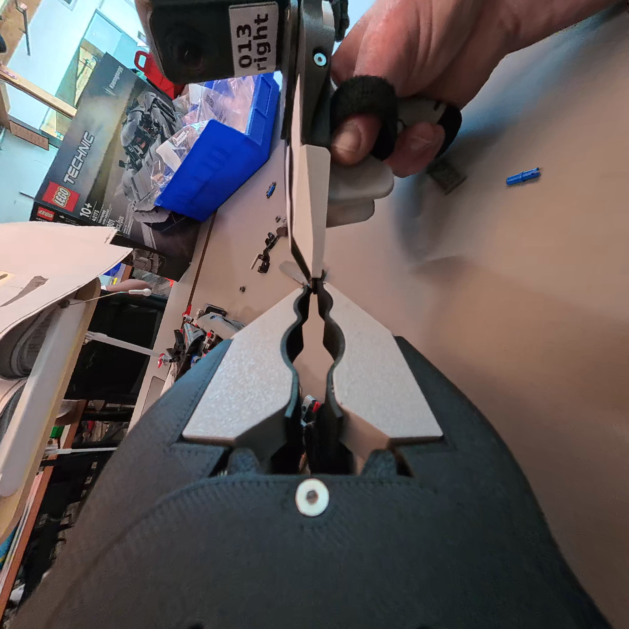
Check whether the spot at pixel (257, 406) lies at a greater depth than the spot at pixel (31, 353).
No
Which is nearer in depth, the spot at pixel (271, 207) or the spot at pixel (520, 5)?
The spot at pixel (520, 5) is closer to the camera.
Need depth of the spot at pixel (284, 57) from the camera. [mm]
166 millimetres.
